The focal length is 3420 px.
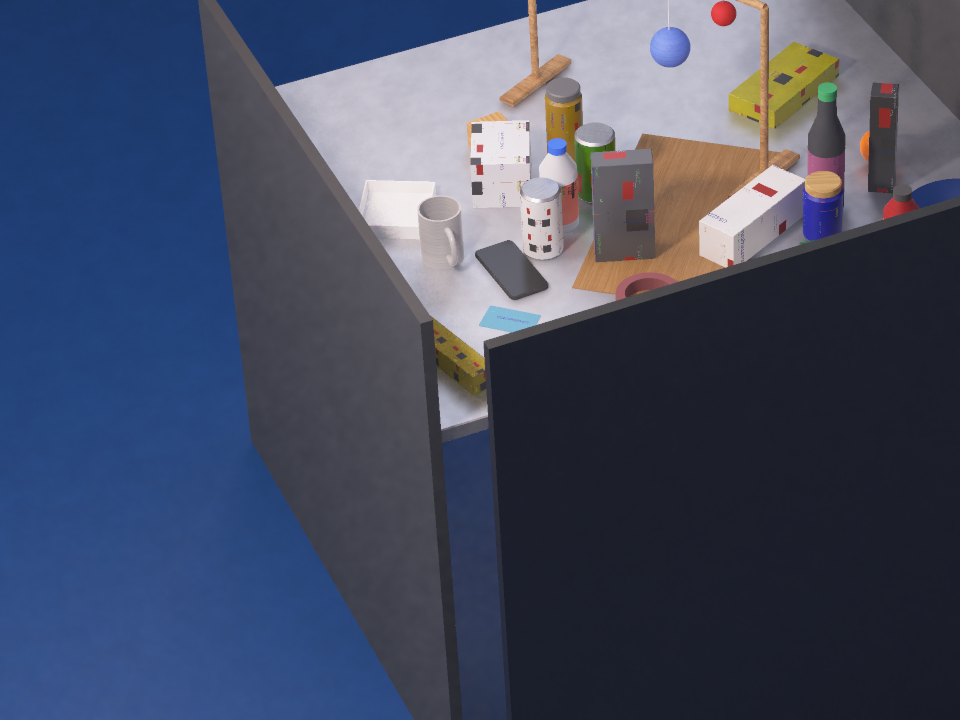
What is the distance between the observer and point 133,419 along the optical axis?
6446mm

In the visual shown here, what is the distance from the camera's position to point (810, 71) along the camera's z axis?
228.75 inches

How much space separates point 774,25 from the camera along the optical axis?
5.99m

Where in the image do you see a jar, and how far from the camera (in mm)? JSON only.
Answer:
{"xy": [563, 111], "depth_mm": 5622}

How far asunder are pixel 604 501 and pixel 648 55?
46.32 inches

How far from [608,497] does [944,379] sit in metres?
0.56

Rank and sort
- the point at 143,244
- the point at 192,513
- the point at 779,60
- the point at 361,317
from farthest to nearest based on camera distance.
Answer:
the point at 143,244, the point at 192,513, the point at 779,60, the point at 361,317

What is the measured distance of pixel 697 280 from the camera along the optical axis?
191.15 inches

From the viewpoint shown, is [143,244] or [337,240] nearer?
[337,240]

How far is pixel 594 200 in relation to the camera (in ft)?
17.73

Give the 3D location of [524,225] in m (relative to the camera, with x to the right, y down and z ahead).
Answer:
(0.071, -0.215, 5.468)

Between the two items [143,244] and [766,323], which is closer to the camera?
[766,323]

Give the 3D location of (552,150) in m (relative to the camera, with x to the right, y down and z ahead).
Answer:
(0.116, -0.335, 5.470)

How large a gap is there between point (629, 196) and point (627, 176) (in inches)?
1.55

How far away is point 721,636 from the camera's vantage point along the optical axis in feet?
17.38

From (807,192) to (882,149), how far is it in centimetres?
17.7

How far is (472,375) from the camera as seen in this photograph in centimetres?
522.0

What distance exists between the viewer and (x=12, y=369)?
658.1cm

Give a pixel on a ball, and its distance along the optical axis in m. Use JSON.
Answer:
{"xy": [670, 47], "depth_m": 5.580}
